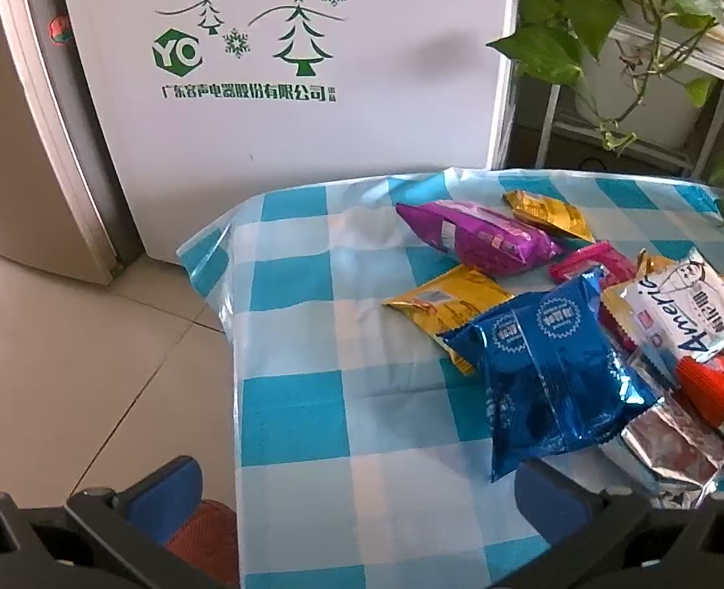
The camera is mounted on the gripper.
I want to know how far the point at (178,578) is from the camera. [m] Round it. 0.06 metres
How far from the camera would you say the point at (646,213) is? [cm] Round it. 41 centimetres
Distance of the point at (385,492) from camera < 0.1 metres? no
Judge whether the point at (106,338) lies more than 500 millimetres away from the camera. yes
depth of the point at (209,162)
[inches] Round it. 22 inches
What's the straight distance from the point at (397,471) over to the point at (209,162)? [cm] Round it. 47 centimetres
